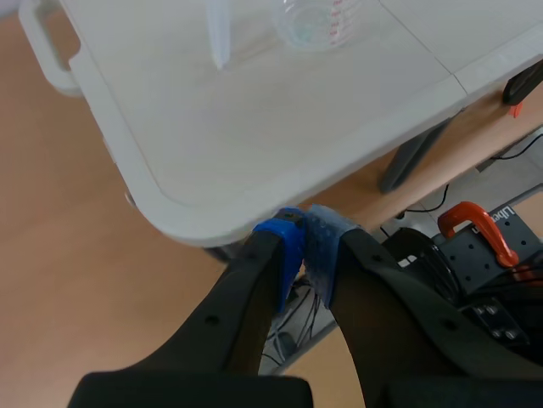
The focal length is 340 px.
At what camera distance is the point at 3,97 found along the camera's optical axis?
55.5 centimetres

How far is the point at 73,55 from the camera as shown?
0.30 m

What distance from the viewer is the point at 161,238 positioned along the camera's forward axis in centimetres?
46.8

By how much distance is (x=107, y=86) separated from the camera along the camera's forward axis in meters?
0.27

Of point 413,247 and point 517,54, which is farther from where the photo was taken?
point 413,247

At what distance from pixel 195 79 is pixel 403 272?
252 millimetres

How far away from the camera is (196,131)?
0.863ft

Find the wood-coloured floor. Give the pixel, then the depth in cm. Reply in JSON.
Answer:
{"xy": [76, 255], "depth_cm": 46.5}

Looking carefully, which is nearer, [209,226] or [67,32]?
[209,226]

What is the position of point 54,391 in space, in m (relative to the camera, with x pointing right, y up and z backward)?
(-0.273, -0.225, -0.411)

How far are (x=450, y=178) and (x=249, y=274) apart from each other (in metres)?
0.48

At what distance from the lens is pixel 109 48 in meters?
0.29

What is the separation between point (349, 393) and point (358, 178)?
281mm

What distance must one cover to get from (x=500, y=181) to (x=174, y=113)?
1.33 metres

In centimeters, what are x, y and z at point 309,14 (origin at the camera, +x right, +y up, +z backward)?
(3.1, 17.5, -29.5)

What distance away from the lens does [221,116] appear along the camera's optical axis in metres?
0.27

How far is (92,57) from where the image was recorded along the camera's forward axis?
0.28 m

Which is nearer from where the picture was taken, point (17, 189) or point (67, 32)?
point (67, 32)
